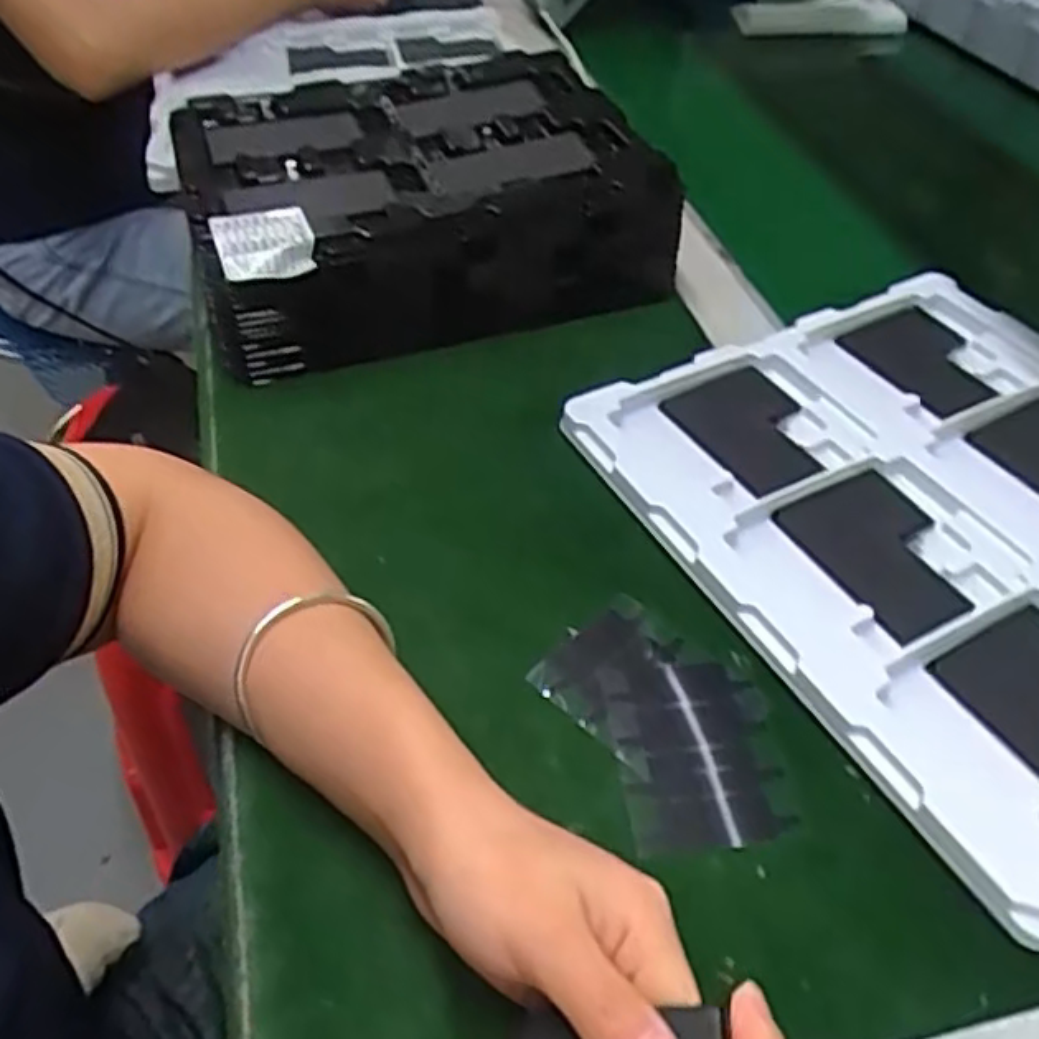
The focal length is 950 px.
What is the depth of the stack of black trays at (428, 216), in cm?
63.8
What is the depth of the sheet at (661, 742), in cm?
39.7
